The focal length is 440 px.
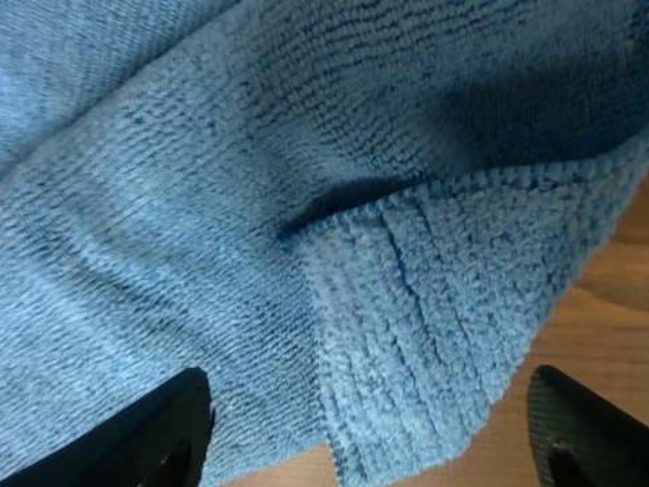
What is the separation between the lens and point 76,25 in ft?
0.368

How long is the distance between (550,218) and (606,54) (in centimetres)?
3.8

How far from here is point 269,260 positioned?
11.4 cm

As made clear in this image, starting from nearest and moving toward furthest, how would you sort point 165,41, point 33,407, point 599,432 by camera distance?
1. point 599,432
2. point 165,41
3. point 33,407

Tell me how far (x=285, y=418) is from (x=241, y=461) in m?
0.024

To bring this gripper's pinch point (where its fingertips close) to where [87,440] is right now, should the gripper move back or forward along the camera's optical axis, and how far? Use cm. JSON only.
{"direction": "back", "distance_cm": 2.7}

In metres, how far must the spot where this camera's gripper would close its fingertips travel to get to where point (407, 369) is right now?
0.015

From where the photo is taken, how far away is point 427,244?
0.091m

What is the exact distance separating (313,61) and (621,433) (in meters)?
0.085

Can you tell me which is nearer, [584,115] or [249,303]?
[584,115]

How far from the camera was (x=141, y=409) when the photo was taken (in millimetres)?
77

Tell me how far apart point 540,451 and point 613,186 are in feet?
0.182

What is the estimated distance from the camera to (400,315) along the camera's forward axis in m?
0.098

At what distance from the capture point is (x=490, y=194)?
0.275 ft

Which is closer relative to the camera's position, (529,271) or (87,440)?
(87,440)

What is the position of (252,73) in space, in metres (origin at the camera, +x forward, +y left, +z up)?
(0.094, 0.015, 0.036)

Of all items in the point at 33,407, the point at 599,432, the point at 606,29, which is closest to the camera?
the point at 599,432

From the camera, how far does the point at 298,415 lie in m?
0.129

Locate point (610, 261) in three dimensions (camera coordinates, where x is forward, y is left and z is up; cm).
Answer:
(11.9, -8.2, -0.5)

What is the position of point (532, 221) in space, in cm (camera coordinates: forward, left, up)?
(8.6, -4.2, 0.5)

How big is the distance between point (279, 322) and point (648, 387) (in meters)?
0.122

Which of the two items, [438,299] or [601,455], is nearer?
[601,455]

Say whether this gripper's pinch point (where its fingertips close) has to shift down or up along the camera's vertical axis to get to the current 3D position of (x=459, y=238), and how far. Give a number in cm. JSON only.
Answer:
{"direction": "up", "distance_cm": 3.5}

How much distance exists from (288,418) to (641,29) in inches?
5.12

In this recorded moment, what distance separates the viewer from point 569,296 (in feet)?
0.412

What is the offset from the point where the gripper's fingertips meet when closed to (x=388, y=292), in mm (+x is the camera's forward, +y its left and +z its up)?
(2, -6, 23)

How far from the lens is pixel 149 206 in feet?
0.390
